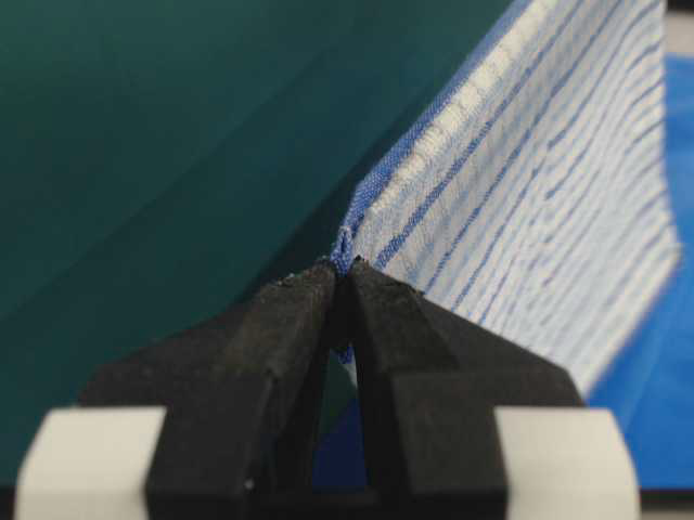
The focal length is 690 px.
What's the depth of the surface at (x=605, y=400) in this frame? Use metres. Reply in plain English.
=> Measured from the camera, the surface at (x=605, y=400) is 0.416 metres away.
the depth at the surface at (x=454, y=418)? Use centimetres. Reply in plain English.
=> In camera coordinates, the surface at (x=454, y=418) has a depth of 8.0 centimetres.
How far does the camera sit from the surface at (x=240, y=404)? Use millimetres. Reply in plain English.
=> The surface at (x=240, y=404) sits 82 millimetres from the camera.
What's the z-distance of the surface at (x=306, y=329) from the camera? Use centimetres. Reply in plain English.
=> The camera is separated from the surface at (x=306, y=329) by 11.6 centimetres.
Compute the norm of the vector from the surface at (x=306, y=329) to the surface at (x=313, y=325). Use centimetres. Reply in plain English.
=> Between the surface at (x=306, y=329) and the surface at (x=313, y=325), the distance is 0.7 centimetres.
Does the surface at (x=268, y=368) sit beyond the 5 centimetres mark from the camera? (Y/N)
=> Y
